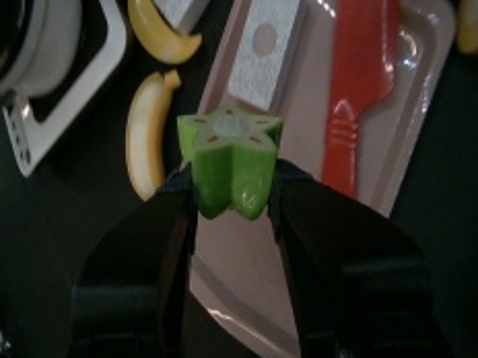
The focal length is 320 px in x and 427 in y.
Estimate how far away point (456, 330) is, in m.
0.19
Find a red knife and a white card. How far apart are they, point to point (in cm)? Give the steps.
Red knife: pixel (365, 17), depth ~ 21.7 cm
White card: pixel (266, 42), depth ~ 23.8 cm
Offset in the image plane ~ 6.4 cm
Depth offset = 23.8 - 21.7 = 2.1 cm
Total distance = sqrt(offset in the image plane**2 + depth offset**2) = sqrt(6.4**2 + 2.1**2) = 6.7 cm
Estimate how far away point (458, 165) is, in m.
0.20
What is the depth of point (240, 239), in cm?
26.3
